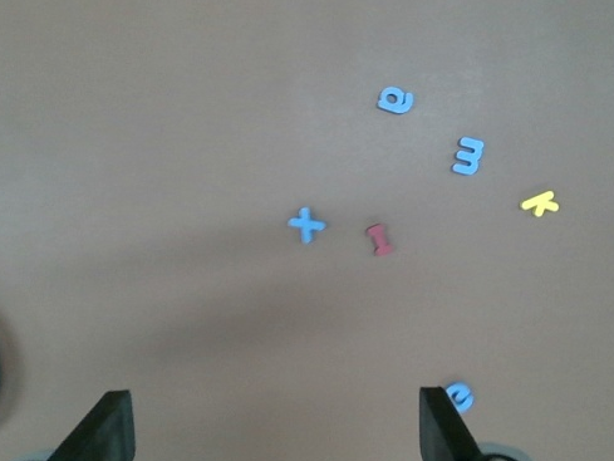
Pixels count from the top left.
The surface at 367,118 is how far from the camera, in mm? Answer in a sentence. From the lens, the surface at 367,118 is about 507 millimeters away.
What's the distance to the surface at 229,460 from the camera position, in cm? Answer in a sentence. The distance between the lens and the surface at 229,460 is 56.9 centimeters.
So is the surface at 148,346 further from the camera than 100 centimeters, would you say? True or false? False
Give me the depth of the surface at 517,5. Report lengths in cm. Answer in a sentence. The distance between the lens and the surface at 517,5 is 48.0 centimeters.
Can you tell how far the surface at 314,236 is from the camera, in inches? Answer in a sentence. The surface at 314,236 sits 20.7 inches from the camera.
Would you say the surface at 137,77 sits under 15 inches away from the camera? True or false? False
